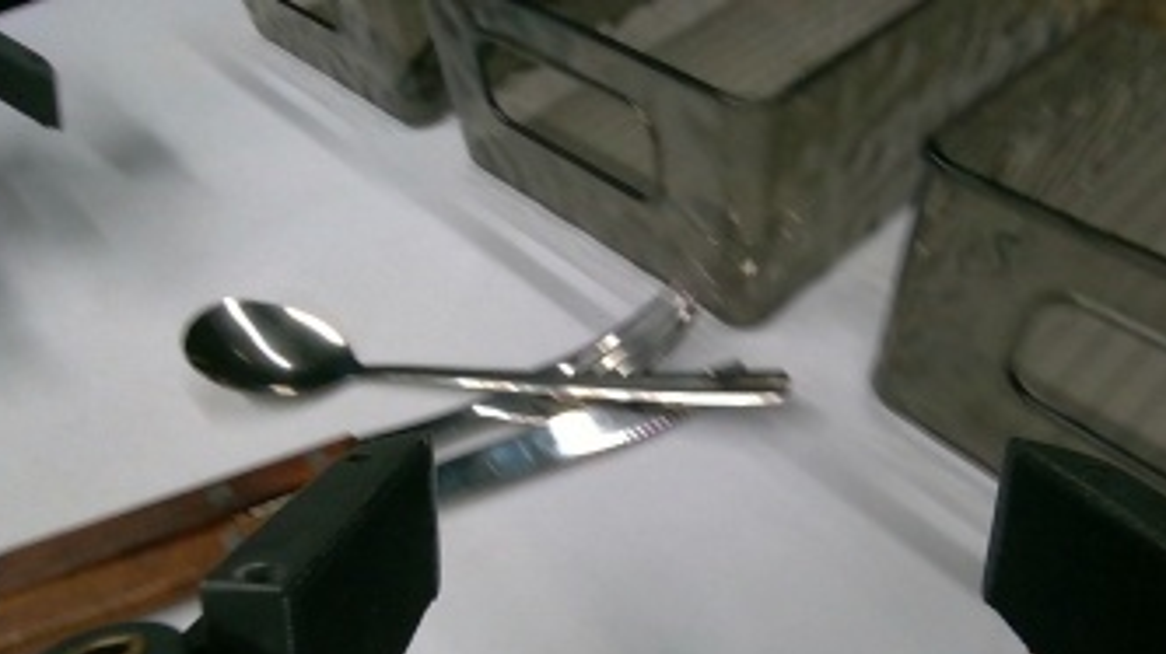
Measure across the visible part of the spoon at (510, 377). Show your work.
Actual size ≈ 16.5 cm
Endpoints: (186, 337), (728, 405)
Apparent size = √((728 − 186)² + (405 − 337)²) = 546 px
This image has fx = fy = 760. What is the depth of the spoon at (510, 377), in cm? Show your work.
Depth = focal length × actual size / apparent size = 760 × 16.5 / 546 = 23.0 cm
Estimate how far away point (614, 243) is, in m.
0.254
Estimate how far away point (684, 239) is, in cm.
22.2
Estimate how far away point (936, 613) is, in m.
0.175
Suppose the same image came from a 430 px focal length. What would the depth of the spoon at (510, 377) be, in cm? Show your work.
Depth = focal length × actual size / apparent size = 430 × 16.5 / 546 = 13.0 cm
